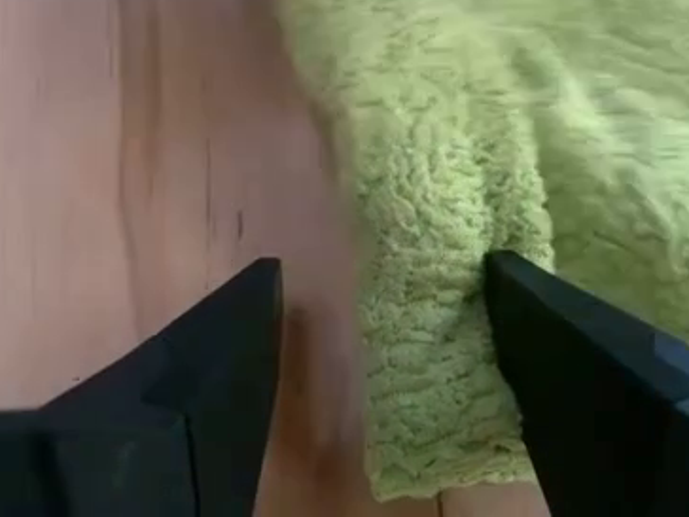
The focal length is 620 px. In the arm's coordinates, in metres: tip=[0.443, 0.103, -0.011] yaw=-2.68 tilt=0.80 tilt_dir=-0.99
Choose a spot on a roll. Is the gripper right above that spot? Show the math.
Roll: at (445, 290)
Going straight down, the gripper lands at: (390, 282)
Offset right in the picture ≈ 0.009 m
Offset up in the picture ≈ -0.004 m
Picture right, in the arm's axes = (cos(yaw), sin(yaw)) = (cos(-2.68), sin(-2.68)) = (-0.895, -0.445)
Picture up, in the arm's axes = (-sin(yaw), cos(yaw)) = (0.445, -0.895)
Move = offset right × picture right + offset up × picture up = 0.009 × (-0.895, -0.445) + (-0.004) × (0.445, -0.895) = (-0.010, 0.000) m
Goal = tip + move = (0.443, 0.103) + (-0.010, 0.000) = (0.433, 0.103) m
Distance to move = √((-0.010)² + 0.000²) = 0.010 m
Lined up (within 0.02 m)? 0.010 < 0.02, so yes
